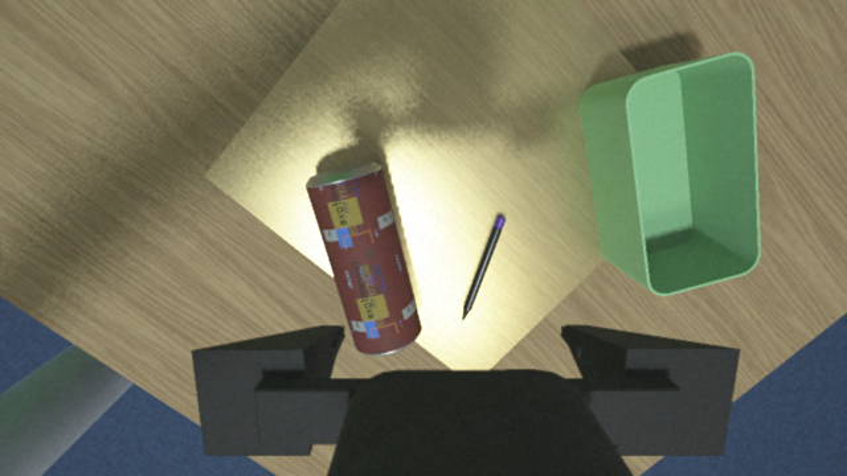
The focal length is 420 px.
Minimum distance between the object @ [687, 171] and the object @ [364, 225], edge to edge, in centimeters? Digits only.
15.0
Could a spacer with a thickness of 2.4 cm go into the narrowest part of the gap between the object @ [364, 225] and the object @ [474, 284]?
yes
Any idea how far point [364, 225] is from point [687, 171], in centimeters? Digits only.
25.3
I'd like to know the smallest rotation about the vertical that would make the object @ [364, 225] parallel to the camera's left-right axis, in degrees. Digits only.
77
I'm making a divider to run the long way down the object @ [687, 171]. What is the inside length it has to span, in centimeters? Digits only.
14.0
